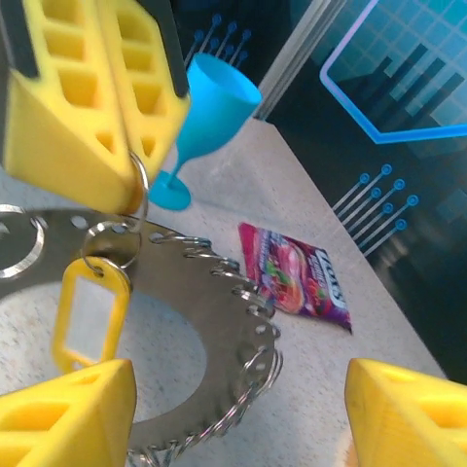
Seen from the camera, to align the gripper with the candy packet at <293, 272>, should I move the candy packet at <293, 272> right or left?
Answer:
Left
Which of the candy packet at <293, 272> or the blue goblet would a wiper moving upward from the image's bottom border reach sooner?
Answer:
The candy packet
